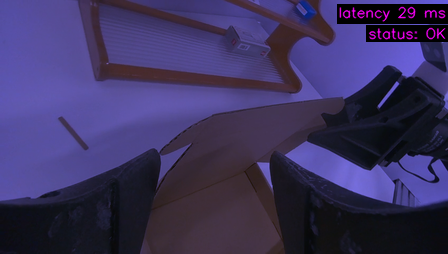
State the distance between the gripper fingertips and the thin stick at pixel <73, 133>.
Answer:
About 20.2 centimetres
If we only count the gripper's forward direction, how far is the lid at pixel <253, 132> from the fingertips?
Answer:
About 4.1 centimetres
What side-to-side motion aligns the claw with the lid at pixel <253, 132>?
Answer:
Right 3.2 centimetres
